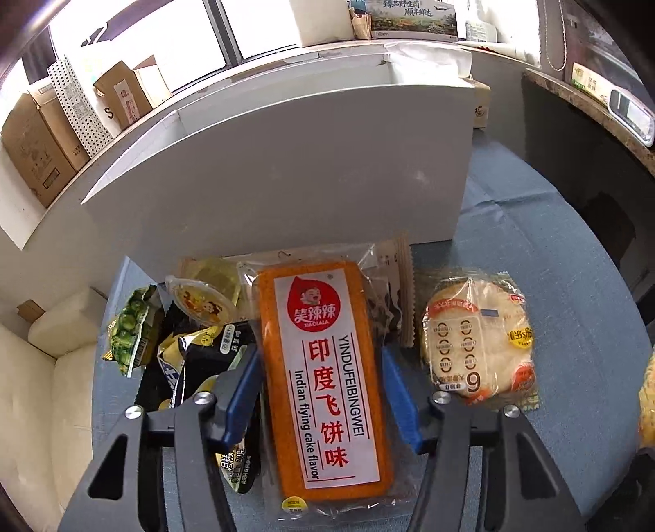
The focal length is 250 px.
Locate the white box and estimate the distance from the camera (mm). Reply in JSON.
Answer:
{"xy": [286, 172], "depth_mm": 129}

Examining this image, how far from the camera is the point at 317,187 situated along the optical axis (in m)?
0.139

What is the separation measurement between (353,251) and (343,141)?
0.199 ft

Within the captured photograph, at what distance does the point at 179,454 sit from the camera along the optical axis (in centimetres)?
4.9

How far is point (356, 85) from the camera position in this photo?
23.0 cm

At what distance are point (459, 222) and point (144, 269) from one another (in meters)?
0.294

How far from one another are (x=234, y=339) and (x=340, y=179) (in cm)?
10.5

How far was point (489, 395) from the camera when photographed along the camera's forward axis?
101 millimetres

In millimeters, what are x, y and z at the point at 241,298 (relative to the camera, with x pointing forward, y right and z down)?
(134, -45, 8)

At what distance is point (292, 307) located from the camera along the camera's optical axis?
0.122 meters

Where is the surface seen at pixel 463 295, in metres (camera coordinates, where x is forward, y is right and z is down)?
(0.134, 0.084, 0.007)

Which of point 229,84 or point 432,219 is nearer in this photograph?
point 432,219

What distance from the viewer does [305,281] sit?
12.6 cm

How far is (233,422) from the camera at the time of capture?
7.0 centimetres

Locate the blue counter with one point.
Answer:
(573, 319)

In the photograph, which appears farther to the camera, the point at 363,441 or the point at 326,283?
the point at 326,283

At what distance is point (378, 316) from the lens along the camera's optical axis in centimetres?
13.0

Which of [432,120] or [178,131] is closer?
[432,120]

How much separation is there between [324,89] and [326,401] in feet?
1.033
